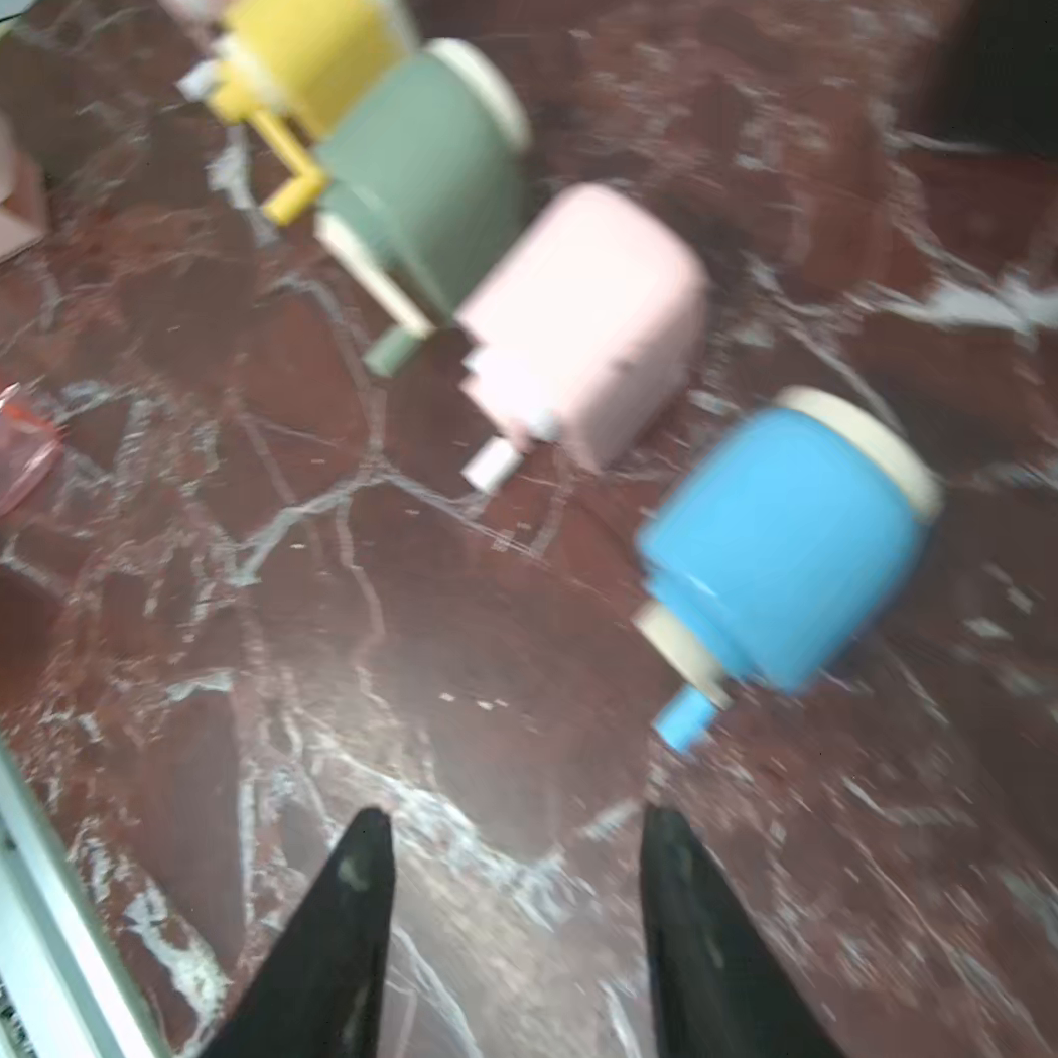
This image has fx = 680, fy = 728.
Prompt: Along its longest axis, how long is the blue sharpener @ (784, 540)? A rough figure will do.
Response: 8 centimetres

